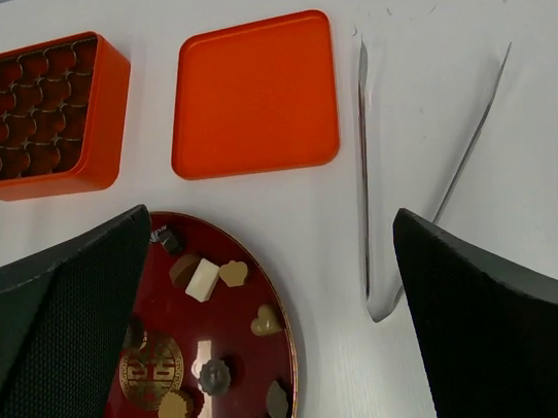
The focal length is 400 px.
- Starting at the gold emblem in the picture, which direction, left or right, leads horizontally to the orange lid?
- Right
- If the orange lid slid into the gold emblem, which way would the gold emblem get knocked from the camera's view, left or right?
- Left
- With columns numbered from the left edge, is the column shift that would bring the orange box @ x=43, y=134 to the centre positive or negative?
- Positive
